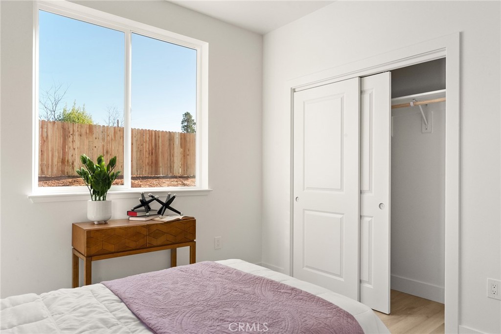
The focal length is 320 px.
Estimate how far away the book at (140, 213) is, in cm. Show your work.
Edge pixels: (127, 214), (157, 212)
True span ≈ 26.2 cm
Span in pixels = √((157 − 127)² + (214 − 212)²) = 30 px
Distance from the camera = focal length × true span / span in pixels = 320 × 26.2 / 30 = 279.5 cm
